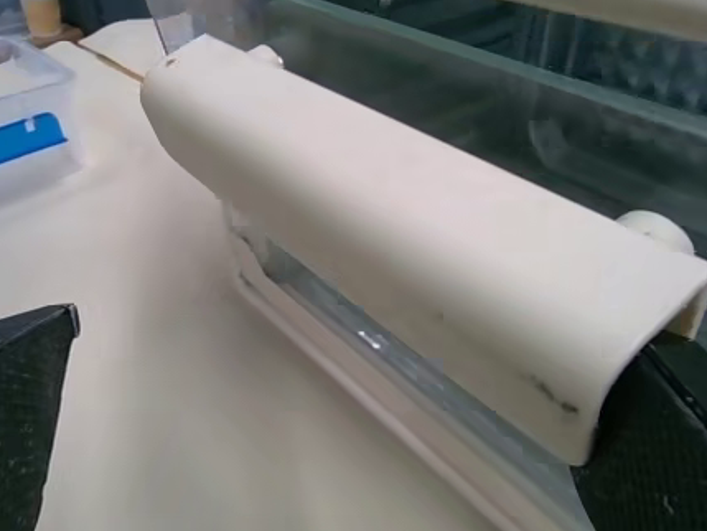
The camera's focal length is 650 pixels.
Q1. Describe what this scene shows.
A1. A long, curved, cream-coloured piece that looks like a plastic bar handle runs diagonally across the view, with a clear, glassy-looking panel behind it. A pale surface lies below, with part of a clear container with a blue piece at the left edge. Black gripper fingers show at the lower left and lower right.

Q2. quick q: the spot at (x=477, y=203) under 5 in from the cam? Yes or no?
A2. yes

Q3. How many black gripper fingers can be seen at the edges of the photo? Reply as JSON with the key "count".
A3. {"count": 2}

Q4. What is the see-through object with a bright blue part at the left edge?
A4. It is a clear plastic container with a blue clip on its side.

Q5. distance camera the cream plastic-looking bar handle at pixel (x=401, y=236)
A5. approx. 3.6 in

